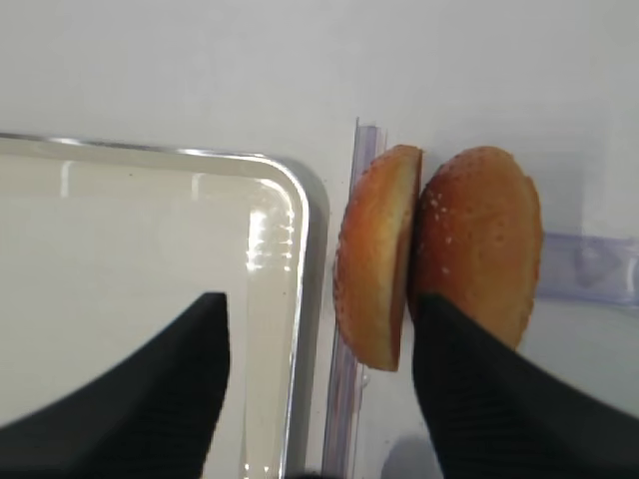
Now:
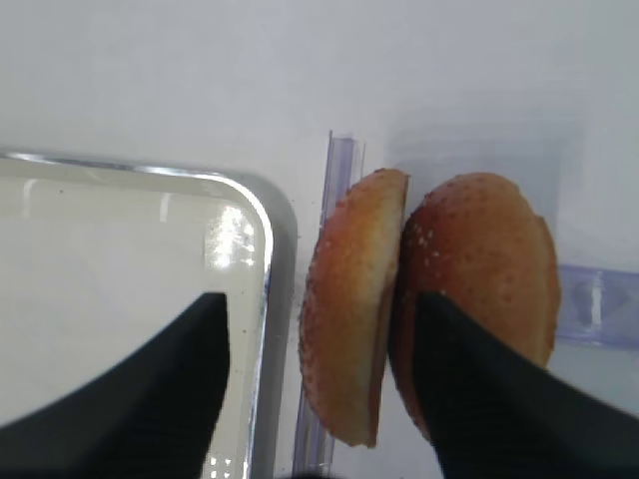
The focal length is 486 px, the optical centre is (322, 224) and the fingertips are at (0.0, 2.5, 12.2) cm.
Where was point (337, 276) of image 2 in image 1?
[363, 224]
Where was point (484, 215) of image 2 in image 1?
[482, 176]
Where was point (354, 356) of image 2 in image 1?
[378, 284]
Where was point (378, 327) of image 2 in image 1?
[398, 260]
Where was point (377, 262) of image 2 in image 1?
[395, 211]
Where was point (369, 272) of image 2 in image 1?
[389, 218]
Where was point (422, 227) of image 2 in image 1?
[434, 191]
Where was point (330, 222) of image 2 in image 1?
[357, 186]
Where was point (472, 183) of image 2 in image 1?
[474, 153]
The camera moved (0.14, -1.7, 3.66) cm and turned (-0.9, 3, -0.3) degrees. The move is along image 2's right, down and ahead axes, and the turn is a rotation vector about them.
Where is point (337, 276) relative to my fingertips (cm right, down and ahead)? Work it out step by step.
Same point in image 1: (363, 224)
Lens distortion: small
Corrected for the turn = (363, 224) rotated by (0.9, -3, 0.3) degrees = (337, 217)
Shift in y = 217 - 276 = -59 px
Pixels from centre = 217 - 224 = -7 px
Depth = (focal length · move down - pixels from centre · move ahead) / shift = (486 · (-1.7) - (-7) · 3.66) / (-59) = (-826.2 - (-25.62)) / (-59) = -800.58 / (-59) = 13.6 cm
Right of the camera = (x - centre x) · depth / focal length = (337 - 322) · 13.6 / 486 = 0.4 cm
Down from the camera = (y - centre y) · depth / focal length = (276 - 224) · 13.6 / 486 = 1.5 cm
Offset = (right, down, depth) - fingertips = (0.4, 1.5, 13.6) - (0.0, 2.5, 12.2) = (0.4, -1.0, 1.4) cm
Between the fingers? no
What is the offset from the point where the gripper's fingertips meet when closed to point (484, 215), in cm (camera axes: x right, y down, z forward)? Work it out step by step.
Same point in image 1: (482, 176)
Lens distortion: small
Corrected for the turn = (482, 176) rotated by (0.9, -3, 0.3) degrees = (455, 170)
Shift in y = 170 - 215 = -45 px
Pixels from centre = 170 - 224 = -54 px
Depth = (focal length · move down - pixels from centre · move ahead) / shift = (486 · (-1.7) - (-54) · 3.66) / (-45) = (-826.2 - (-197.64)) / (-45) = -628.56 / (-45) = 14.0 cm
Right of the camera = (x - centre x) · depth / focal length = (484 - 322) · 14.0 / 486 = 4.7 cm
Down from the camera = (y - centre y) · depth / focal length = (215 - 224) · 14.0 / 486 = -0.3 cm
Offset = (right, down, depth) - fingertips = (4.7, -0.3, 14.0) - (0.0, 2.5, 12.2) = (4.7, -2.8, 1.8) cm
Between the fingers? no
